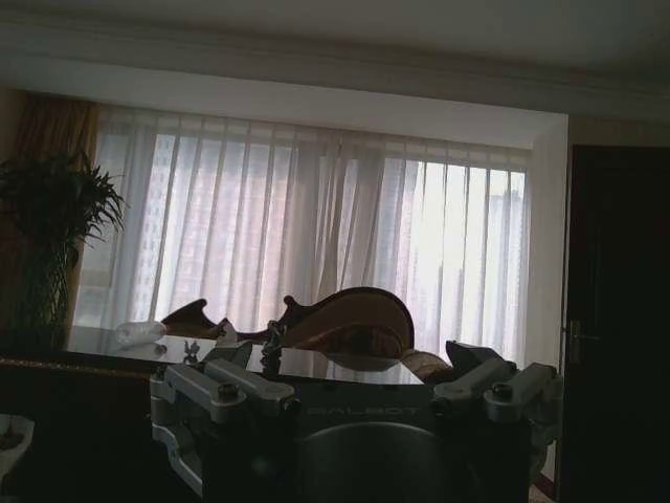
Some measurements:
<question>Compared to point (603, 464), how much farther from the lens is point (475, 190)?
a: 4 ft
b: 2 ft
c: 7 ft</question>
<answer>a</answer>
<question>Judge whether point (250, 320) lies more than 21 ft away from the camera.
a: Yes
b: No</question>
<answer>b</answer>
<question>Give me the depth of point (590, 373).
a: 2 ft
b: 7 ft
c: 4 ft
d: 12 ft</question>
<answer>b</answer>
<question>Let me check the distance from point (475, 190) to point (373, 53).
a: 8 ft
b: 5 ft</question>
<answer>b</answer>
